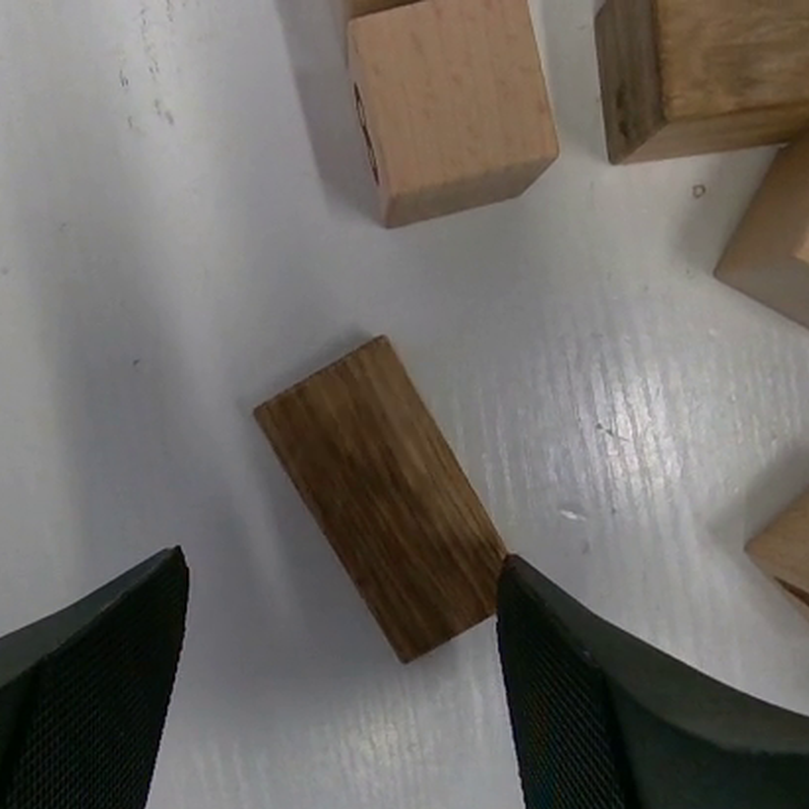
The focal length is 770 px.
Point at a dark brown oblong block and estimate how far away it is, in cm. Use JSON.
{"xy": [365, 453], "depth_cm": 14.8}
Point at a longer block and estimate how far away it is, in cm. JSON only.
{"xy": [701, 77], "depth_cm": 12.6}
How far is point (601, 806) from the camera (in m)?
0.083
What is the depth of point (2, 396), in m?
0.156
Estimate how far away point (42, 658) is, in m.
0.092
